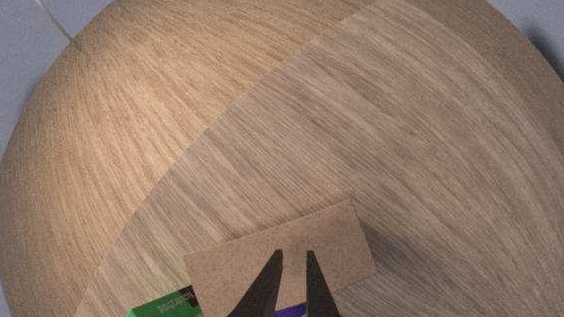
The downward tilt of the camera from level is 71 deg.
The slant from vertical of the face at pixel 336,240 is 90 deg.
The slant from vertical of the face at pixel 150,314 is 0 deg.
